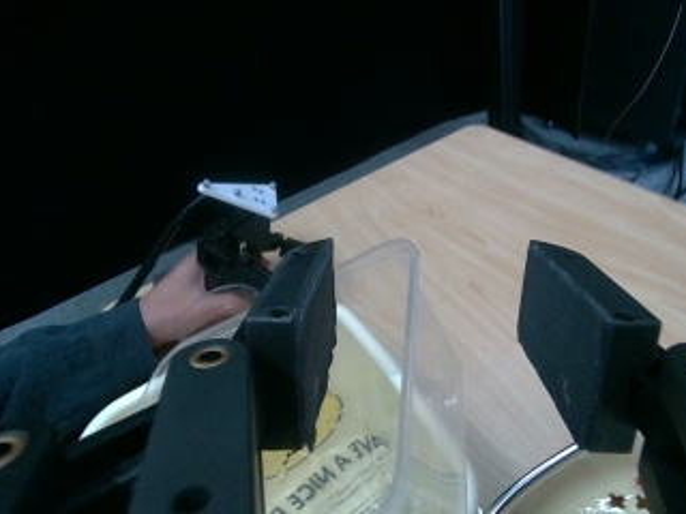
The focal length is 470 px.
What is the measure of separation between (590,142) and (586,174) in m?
1.134

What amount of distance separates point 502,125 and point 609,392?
5.444ft

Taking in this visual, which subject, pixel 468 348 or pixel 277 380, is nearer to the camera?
pixel 277 380

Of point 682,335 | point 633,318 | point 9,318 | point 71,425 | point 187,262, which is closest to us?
point 633,318

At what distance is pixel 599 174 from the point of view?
557 millimetres

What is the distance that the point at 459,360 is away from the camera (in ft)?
1.307

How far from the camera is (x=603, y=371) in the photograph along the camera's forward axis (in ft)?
0.234

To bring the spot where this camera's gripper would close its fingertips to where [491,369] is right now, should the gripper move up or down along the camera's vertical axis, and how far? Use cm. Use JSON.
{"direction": "down", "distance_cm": 8.9}

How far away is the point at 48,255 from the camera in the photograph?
1142 millimetres

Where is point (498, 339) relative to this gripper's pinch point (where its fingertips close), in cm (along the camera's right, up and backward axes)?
(12.0, -6.7, -29.4)

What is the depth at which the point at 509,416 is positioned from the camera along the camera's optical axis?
349 mm

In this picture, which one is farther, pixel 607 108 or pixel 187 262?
pixel 607 108

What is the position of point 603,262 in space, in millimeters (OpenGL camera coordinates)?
(261, -5, -445)

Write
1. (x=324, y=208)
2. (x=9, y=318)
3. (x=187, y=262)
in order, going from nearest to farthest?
(x=187, y=262) < (x=324, y=208) < (x=9, y=318)

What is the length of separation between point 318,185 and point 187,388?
1.376m

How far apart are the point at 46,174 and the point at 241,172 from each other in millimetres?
433

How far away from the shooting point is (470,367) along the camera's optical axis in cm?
39.1

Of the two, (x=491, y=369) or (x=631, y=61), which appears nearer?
(x=491, y=369)

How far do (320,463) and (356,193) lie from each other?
0.389 meters

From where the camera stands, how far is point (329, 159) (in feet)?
4.599

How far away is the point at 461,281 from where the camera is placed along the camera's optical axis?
471 millimetres

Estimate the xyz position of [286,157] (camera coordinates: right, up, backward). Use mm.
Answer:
(-156, 280, -1328)

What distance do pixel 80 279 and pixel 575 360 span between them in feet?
4.320

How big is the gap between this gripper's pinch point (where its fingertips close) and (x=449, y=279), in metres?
0.378

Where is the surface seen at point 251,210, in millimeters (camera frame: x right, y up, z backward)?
(-82, 42, -432)

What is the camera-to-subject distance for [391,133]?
4.834ft

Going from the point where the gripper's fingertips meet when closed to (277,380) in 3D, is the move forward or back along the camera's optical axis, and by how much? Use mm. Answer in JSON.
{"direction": "back", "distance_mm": 36}
